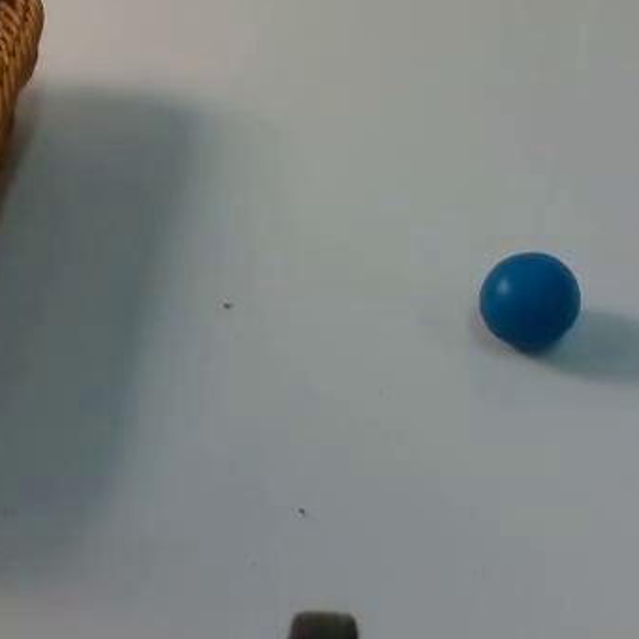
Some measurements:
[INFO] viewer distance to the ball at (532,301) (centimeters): 49.0
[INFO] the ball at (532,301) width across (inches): 1.7
